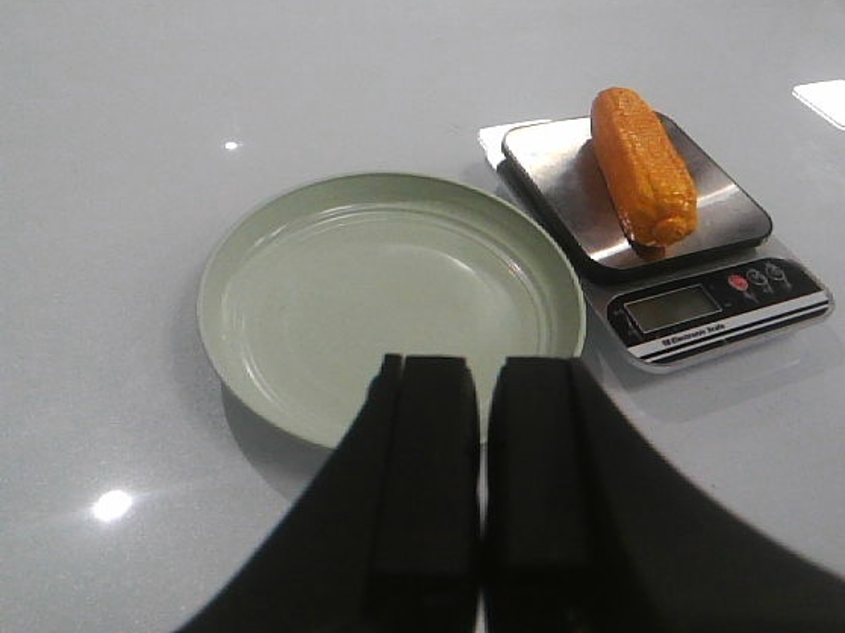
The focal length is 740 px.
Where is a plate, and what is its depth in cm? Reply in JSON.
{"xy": [358, 268], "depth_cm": 42.6}
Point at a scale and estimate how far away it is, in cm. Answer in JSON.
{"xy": [707, 296], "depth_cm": 42.7}
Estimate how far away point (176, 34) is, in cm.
60.5
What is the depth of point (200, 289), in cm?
36.8
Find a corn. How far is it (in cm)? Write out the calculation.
Position in the image: (644, 170)
Endpoints: (606, 179), (676, 151)
Apparent size = √((676 − 606)² + (179 − 151)²) = 75 px
Physical size ≈ 4.3 cm
Distance = focal length × physical size ÷ apparent size = 740 × 4.3 ÷ 75 = 42.4 cm
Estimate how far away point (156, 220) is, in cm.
44.6
